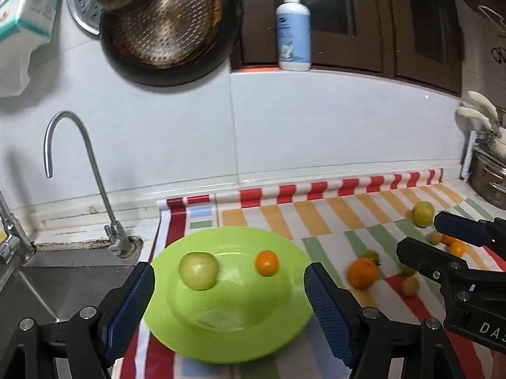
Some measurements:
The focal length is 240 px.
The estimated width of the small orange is three centimetres.
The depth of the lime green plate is twenty-one centimetres.
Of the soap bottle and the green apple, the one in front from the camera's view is the green apple.
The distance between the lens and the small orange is twenty-nine centimetres.
